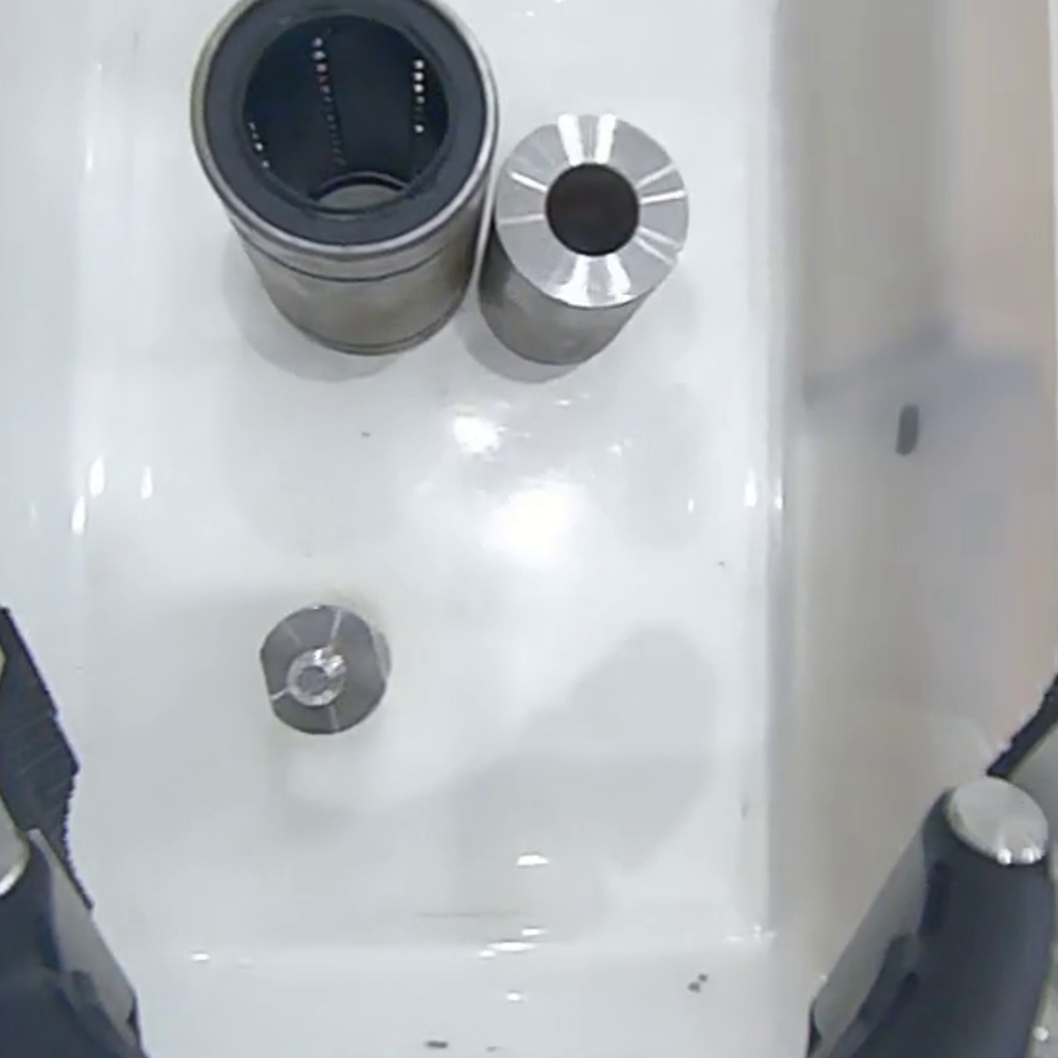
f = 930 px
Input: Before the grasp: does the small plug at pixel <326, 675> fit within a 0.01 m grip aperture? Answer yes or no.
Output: no
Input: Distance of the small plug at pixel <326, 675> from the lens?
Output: The estimated depth of the small plug at pixel <326, 675> from the camera is 0.170 m.
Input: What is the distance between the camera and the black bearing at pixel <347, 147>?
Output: From the viewpoint of this photo, the black bearing at pixel <347, 147> is 0.191 m away.
